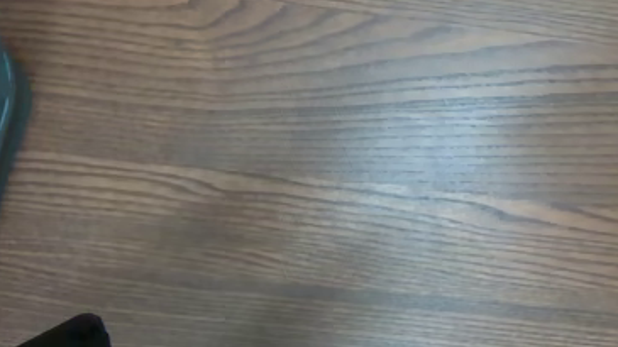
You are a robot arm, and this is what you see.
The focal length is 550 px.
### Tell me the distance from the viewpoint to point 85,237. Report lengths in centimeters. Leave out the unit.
39.0

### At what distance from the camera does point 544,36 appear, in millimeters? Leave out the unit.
379

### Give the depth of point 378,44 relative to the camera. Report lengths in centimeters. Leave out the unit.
38.6

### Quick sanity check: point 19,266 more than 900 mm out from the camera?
Nope

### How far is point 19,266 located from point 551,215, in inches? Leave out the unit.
14.2

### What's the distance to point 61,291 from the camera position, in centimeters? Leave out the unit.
39.0

